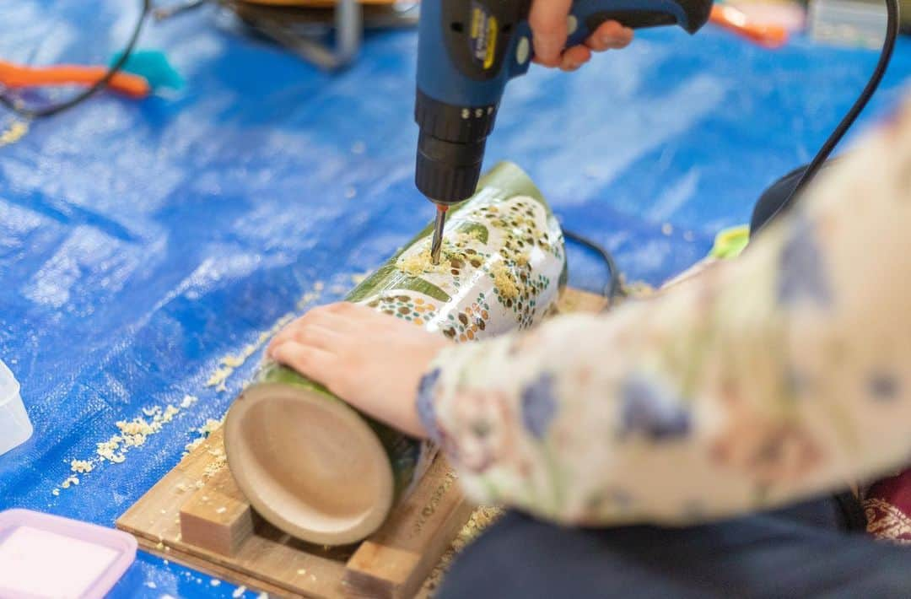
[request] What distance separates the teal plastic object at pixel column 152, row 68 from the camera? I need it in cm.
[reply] 163.9
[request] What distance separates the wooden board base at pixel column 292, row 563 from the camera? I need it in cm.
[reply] 99.8
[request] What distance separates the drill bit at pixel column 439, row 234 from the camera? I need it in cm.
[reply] 107.9
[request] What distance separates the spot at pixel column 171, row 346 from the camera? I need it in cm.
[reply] 122.0
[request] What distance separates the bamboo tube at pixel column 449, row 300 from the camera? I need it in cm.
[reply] 104.8
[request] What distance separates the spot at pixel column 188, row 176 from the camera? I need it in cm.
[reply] 146.9
